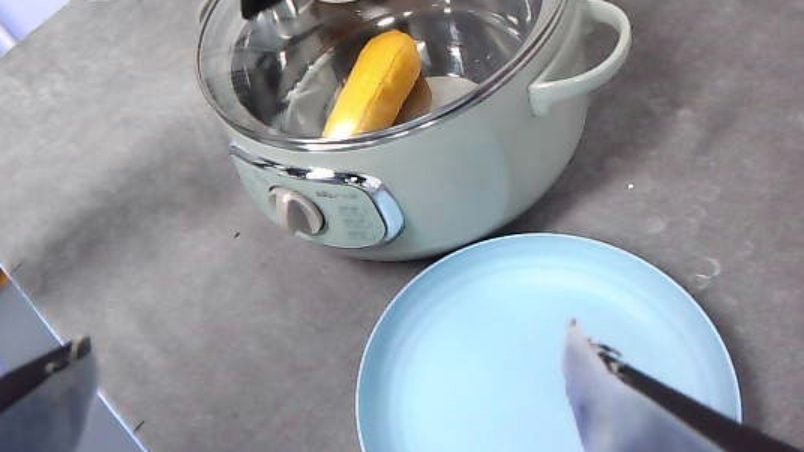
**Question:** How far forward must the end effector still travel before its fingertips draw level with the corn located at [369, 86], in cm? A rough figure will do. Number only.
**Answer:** 35

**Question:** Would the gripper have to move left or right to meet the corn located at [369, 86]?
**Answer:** right

